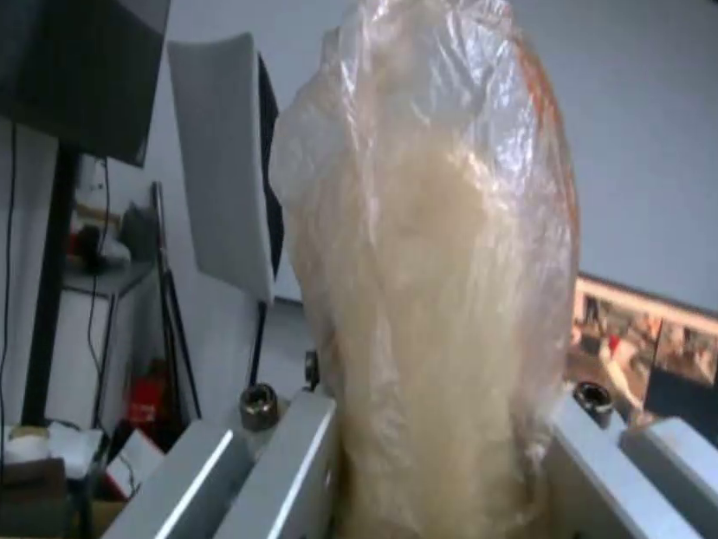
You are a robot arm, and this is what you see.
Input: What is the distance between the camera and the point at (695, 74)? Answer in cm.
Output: 316.5
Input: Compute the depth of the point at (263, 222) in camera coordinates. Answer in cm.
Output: 150.7
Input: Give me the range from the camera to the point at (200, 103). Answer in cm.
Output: 151.7
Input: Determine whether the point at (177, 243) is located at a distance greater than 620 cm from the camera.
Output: no
